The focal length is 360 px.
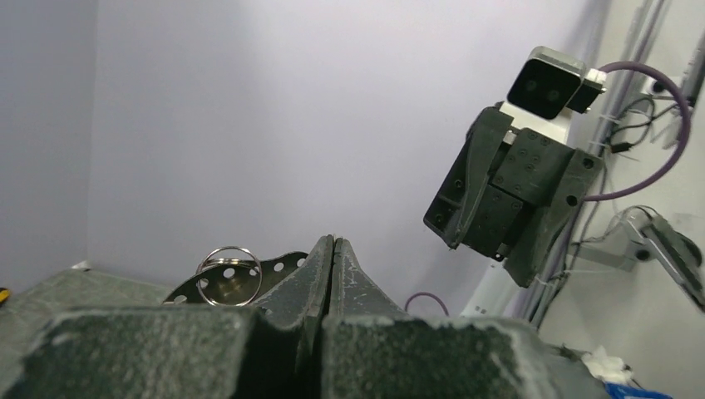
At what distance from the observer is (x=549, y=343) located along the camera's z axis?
0.913 m

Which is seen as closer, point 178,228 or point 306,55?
point 306,55

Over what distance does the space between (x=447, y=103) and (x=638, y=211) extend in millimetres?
428

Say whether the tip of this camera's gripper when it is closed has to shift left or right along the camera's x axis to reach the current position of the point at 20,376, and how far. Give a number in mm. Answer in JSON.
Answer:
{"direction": "left", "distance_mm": 22}

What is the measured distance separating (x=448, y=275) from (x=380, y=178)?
271mm

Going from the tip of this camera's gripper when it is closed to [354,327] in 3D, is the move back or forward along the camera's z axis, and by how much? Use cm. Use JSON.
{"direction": "back", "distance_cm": 11.6}

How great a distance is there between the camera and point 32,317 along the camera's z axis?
0.595 m

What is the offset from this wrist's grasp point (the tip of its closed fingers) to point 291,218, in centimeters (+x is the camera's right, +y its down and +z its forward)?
(-12.4, 1.8, 63.0)

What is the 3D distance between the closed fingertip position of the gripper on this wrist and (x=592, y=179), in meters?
0.198

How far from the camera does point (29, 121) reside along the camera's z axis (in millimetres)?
596

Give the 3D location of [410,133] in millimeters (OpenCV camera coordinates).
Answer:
(120, -140, 734)

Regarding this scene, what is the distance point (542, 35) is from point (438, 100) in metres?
0.232

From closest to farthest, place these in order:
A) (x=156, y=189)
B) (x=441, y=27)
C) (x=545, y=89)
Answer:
(x=545, y=89)
(x=441, y=27)
(x=156, y=189)

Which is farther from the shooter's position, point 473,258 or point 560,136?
point 473,258

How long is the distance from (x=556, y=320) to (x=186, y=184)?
3.282ft

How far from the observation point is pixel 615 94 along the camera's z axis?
26.30 inches

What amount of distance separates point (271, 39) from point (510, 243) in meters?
0.616

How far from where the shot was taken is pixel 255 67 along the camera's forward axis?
0.709m

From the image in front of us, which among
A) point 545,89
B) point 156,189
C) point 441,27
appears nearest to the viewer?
point 545,89

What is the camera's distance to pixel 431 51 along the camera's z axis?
2.289ft

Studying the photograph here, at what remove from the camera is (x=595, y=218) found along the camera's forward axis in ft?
2.576

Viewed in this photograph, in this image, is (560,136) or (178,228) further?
(178,228)

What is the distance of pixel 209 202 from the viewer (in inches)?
30.49

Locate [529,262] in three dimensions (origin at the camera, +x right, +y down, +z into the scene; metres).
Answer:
(0.103, 0.035, 0.206)

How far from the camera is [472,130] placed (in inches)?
10.40

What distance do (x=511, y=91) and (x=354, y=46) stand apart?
481 millimetres

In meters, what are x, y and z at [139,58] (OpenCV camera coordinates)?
(-0.423, -0.285, 0.708)
